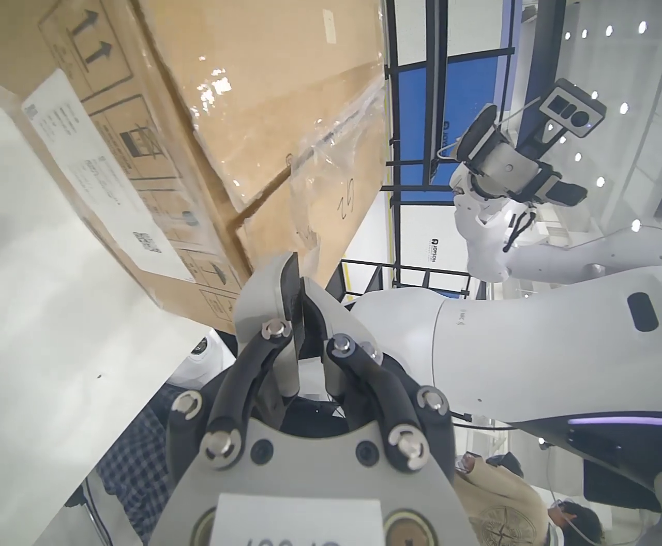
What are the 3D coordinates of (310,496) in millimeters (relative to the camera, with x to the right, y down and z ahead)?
(-1, 44, 48)

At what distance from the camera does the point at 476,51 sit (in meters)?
2.046

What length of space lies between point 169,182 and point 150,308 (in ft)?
0.643

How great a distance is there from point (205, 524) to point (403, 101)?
10.773 ft

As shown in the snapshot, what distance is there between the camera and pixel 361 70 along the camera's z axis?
0.752 feet

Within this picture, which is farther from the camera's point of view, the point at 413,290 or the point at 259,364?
the point at 413,290

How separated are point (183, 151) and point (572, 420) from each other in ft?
1.613

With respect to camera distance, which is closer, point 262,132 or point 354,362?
point 354,362

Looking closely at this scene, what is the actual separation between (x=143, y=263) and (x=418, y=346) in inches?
16.86

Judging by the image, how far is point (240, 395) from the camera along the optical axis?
0.228 ft

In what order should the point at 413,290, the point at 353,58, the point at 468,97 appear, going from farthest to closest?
1. the point at 468,97
2. the point at 413,290
3. the point at 353,58

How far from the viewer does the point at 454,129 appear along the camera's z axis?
8.210ft

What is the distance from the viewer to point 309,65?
153 millimetres

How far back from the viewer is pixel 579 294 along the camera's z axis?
0.351 meters

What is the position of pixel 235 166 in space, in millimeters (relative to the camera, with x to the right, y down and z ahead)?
(-37, -50, 110)

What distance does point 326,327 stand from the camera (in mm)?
102

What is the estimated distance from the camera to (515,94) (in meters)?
2.242

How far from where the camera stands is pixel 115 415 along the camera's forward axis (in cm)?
23.3

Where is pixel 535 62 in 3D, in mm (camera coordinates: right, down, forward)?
(740, -728, 746)

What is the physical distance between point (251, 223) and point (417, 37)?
3.183m

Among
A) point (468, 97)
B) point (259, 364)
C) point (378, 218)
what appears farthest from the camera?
point (378, 218)

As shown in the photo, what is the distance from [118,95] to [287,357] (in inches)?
4.63

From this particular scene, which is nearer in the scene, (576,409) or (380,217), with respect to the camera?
(576,409)
